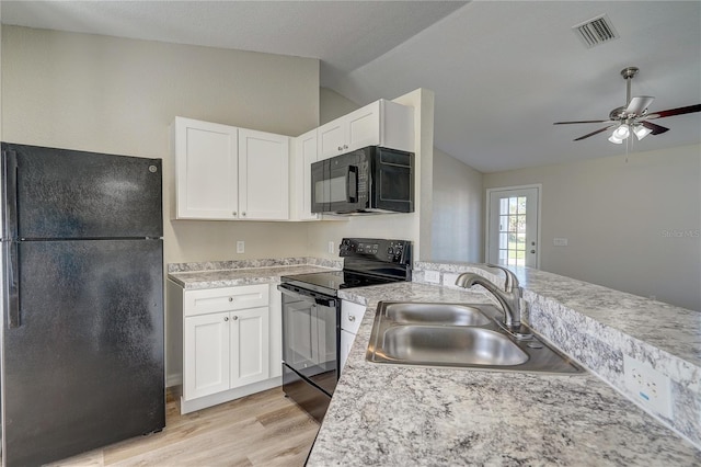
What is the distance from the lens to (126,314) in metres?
1.93

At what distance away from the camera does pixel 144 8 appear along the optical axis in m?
2.25

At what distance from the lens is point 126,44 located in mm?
2564

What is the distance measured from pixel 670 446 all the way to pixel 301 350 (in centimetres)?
202

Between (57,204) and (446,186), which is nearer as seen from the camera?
(57,204)

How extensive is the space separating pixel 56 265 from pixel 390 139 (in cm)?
197

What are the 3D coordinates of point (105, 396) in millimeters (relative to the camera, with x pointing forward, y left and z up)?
(1883, 1345, -894)

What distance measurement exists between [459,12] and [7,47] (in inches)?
123

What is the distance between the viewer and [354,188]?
222 cm

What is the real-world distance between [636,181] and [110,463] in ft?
19.9

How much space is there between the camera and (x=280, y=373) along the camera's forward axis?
2598mm

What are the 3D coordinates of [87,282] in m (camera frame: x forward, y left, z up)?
(1.82, 1.40, -0.26)

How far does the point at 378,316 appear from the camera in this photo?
1444 millimetres

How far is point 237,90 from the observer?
9.91ft

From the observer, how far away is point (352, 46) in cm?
311

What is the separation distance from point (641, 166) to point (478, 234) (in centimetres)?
252

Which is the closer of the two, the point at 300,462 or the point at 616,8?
the point at 300,462

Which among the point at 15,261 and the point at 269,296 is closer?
the point at 15,261

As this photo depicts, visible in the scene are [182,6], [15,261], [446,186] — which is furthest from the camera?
[446,186]

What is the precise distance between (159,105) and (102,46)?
51cm

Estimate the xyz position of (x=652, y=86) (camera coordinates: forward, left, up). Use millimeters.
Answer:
(3145, -2769, 1352)

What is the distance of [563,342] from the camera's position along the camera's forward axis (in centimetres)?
100

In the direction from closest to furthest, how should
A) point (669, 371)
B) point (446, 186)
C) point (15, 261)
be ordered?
point (669, 371)
point (15, 261)
point (446, 186)
